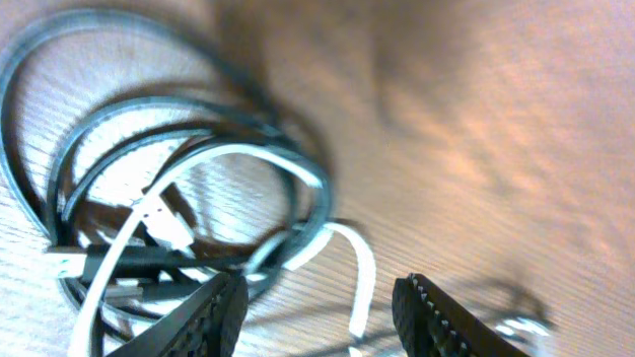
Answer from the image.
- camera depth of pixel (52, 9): 10.5 cm
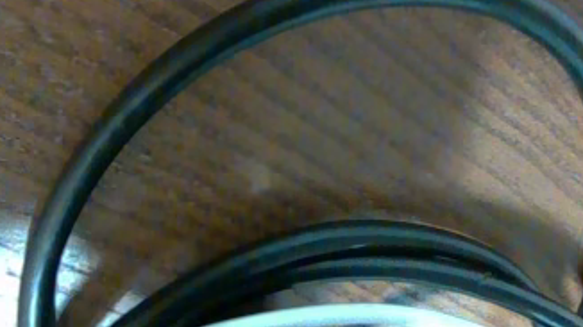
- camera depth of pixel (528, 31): 8.2 cm
